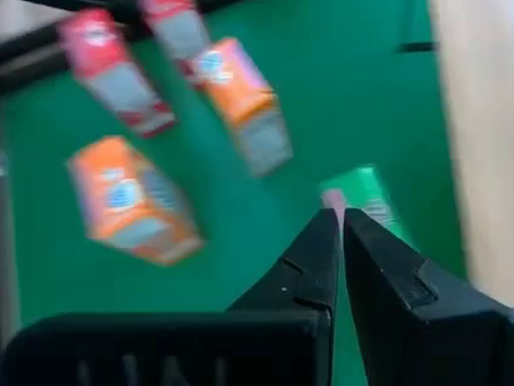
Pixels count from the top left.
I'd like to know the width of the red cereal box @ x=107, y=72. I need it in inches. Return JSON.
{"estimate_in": 1.8}
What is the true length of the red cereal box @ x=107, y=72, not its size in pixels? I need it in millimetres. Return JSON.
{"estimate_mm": 135}
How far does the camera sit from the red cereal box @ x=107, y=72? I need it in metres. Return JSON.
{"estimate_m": 0.348}
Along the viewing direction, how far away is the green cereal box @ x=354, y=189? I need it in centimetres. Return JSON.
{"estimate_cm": 26.9}
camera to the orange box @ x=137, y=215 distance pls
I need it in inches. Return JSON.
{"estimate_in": 11.2}
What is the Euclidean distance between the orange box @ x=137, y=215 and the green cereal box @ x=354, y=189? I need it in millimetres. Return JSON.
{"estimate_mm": 154}
